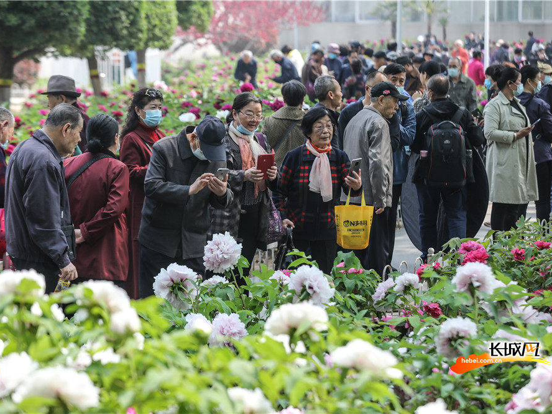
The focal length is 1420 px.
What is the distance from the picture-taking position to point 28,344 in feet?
12.8

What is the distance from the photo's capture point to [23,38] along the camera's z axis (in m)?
24.7

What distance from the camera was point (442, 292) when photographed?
535cm

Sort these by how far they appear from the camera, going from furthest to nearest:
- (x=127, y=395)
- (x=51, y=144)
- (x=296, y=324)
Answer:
(x=51, y=144)
(x=296, y=324)
(x=127, y=395)

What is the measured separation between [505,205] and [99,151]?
581 cm

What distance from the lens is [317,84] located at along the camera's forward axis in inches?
495

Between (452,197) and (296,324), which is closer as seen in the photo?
(296,324)

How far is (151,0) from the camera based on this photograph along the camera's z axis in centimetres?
3570

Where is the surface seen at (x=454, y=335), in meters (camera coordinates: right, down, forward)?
(0.60, 0.44, 4.83)

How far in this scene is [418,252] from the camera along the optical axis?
16404 mm

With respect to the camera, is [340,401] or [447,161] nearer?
[340,401]

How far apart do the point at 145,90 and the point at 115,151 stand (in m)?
1.16

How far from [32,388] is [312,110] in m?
7.65

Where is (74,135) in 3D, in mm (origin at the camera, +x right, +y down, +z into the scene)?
(-1243, -439, 8756)

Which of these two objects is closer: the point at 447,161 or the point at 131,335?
the point at 131,335

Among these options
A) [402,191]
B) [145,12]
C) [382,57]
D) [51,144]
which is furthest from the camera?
[145,12]

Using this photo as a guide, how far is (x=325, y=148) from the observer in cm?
1053

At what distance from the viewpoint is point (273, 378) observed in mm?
3588

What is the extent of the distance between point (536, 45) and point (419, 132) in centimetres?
4014

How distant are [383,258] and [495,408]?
26.7ft

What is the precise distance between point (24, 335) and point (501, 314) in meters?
2.21

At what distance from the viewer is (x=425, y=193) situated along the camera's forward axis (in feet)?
44.1

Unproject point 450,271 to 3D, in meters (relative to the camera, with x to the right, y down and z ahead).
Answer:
(0.91, 0.34, 7.41)
